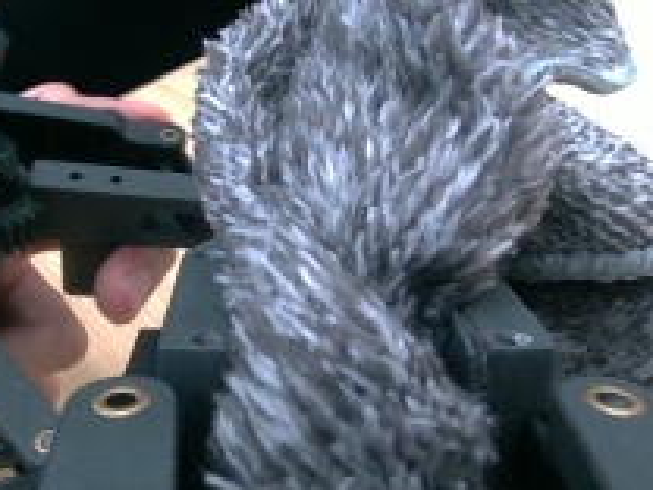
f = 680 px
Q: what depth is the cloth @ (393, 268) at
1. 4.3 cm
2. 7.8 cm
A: 2. 7.8 cm
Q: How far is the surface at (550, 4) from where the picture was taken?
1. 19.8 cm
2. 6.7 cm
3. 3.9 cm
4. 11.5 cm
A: 4. 11.5 cm
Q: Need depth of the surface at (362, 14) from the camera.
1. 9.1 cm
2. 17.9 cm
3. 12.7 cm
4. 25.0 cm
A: 1. 9.1 cm
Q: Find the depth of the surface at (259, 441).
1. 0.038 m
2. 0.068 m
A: 2. 0.068 m
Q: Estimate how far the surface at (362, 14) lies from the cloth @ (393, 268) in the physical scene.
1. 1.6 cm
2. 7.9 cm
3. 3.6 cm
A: 3. 3.6 cm
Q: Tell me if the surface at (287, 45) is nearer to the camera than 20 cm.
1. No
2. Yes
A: 2. Yes
